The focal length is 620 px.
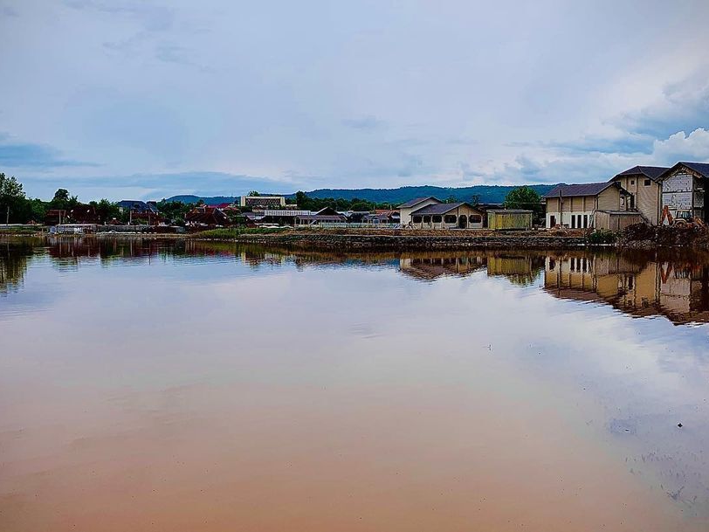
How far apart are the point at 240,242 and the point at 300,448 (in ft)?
173

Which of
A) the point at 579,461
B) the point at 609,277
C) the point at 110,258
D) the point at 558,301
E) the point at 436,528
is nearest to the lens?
the point at 436,528

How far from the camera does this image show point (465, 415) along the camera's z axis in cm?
790

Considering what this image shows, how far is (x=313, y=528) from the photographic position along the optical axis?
204 inches

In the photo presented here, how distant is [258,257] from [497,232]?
19.3 meters

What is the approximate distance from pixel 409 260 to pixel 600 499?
2871cm

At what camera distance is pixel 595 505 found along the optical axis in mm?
5581

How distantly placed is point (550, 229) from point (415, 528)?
45.5 metres

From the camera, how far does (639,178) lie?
1818 inches

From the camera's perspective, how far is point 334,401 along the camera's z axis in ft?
27.6

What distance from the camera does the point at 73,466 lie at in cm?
631

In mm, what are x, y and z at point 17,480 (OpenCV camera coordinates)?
(-3292, 2095, 5956)

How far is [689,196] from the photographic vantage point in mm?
42431

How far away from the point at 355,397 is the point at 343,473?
8.06 ft

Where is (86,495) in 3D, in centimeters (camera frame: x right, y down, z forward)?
(-249, 214, 570)

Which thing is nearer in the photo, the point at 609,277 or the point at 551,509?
the point at 551,509

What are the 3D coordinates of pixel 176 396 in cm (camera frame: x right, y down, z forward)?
(-249, 183, 861)

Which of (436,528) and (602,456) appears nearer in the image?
(436,528)

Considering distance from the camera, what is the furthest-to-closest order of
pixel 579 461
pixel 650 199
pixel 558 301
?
pixel 650 199
pixel 558 301
pixel 579 461

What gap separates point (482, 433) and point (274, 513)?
290cm

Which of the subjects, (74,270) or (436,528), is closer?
(436,528)

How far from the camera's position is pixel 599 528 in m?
5.20

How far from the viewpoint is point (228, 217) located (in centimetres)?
7861
